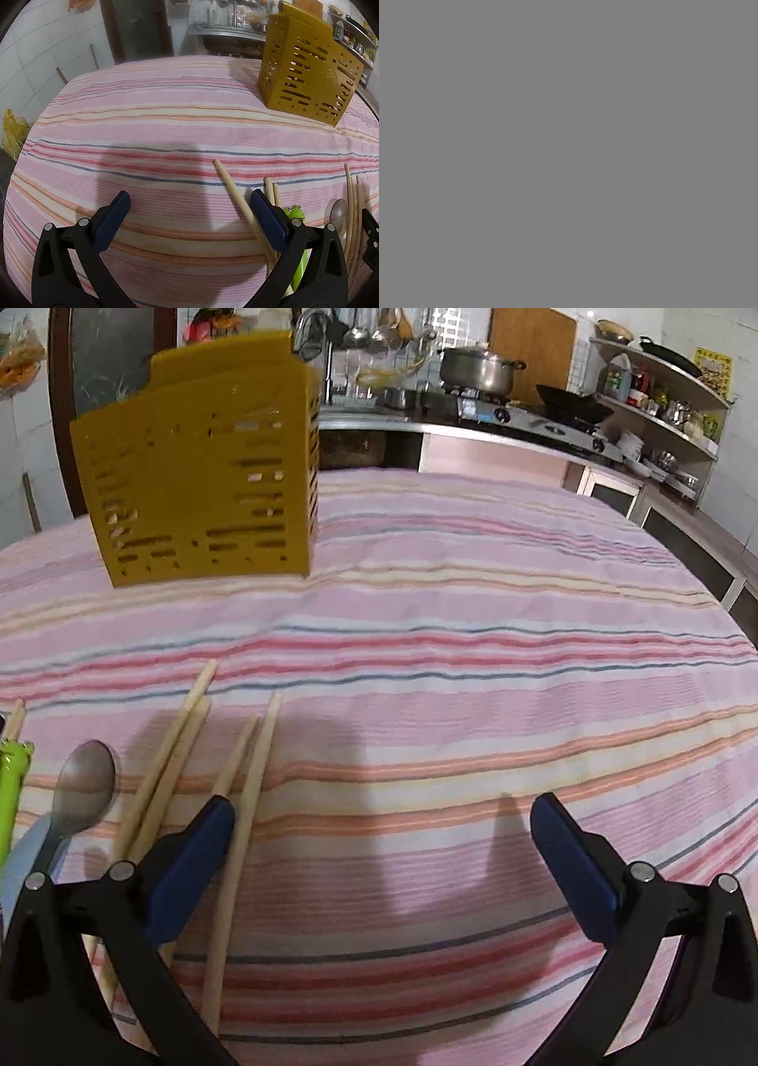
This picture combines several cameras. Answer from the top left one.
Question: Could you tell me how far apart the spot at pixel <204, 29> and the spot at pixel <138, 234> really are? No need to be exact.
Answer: About 1.02 m

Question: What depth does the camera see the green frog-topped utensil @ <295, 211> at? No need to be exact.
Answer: About 0.09 m

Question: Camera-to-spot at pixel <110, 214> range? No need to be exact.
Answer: About 0.07 m

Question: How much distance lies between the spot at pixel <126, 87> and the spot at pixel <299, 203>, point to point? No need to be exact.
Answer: About 0.28 m

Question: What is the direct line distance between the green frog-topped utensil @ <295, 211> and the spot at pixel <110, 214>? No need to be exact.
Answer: About 0.13 m

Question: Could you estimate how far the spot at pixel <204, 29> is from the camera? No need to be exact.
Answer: About 0.68 m

